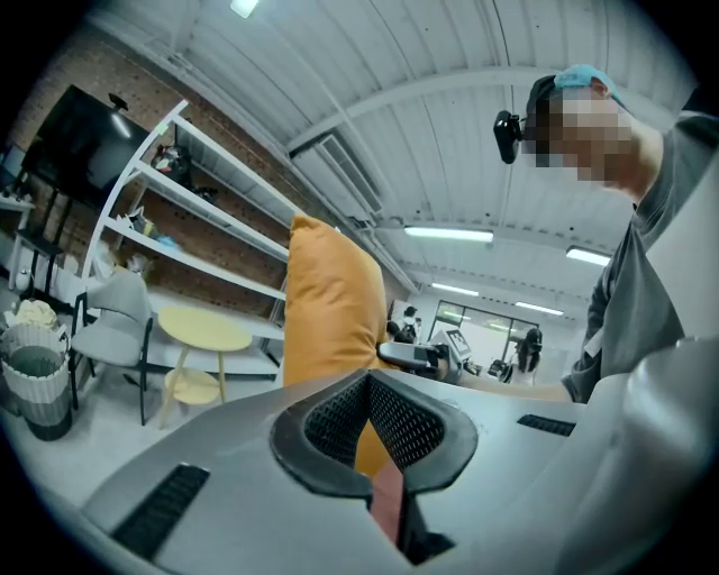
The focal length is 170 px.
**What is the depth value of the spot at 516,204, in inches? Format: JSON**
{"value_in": 60.1}

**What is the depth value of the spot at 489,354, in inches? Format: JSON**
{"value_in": 177.3}

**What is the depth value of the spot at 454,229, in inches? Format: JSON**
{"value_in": 79.0}

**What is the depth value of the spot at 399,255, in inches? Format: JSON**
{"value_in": 173.5}

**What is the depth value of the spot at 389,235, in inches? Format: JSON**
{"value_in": 140.8}

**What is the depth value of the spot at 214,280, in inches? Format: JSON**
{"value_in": 60.2}

